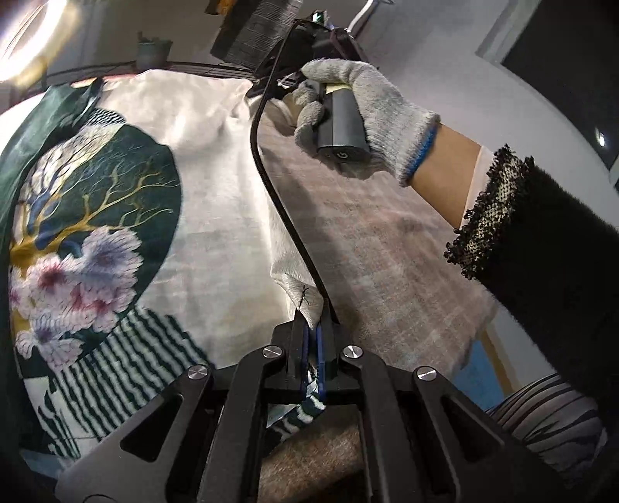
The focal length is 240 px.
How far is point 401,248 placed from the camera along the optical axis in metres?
0.266

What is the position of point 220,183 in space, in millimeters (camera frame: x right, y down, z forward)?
(-79, -54, 194)

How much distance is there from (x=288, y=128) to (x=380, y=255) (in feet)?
0.782

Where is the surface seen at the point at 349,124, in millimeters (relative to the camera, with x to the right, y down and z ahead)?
(30, -94, 167)

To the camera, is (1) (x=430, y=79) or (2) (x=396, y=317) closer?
(2) (x=396, y=317)

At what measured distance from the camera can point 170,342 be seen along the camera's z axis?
106 millimetres

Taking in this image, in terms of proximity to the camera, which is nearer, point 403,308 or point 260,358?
point 260,358

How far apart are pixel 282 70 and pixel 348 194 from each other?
16.9 cm

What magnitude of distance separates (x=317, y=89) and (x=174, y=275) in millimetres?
198

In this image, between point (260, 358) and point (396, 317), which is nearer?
point (260, 358)

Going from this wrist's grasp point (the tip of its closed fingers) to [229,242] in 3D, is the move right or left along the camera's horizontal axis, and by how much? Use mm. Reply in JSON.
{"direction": "left", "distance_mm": 58}

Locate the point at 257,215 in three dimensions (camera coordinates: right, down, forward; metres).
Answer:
(-0.043, -0.024, 0.190)

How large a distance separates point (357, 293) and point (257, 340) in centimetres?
9.6

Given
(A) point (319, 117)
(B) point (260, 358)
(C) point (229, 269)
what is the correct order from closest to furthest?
(B) point (260, 358) → (C) point (229, 269) → (A) point (319, 117)

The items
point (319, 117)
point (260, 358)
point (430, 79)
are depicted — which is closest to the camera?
point (260, 358)

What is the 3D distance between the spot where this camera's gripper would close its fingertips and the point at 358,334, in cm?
6.0

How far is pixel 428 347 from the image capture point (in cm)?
18.5

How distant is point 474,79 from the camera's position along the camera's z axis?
0.681 meters

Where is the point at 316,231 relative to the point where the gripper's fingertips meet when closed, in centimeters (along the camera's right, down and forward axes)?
(0.5, -4.8, 9.2)

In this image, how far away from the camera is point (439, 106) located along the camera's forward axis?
33.68 inches

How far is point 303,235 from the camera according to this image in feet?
0.693

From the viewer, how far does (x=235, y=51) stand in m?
0.518

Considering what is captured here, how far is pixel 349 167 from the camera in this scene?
19.0 cm

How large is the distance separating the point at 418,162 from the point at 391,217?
6.18 inches

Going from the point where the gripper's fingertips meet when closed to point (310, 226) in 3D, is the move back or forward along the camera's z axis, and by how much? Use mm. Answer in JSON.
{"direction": "forward", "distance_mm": 92}

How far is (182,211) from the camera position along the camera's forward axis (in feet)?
0.524

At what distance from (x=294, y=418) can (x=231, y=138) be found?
27.1 centimetres
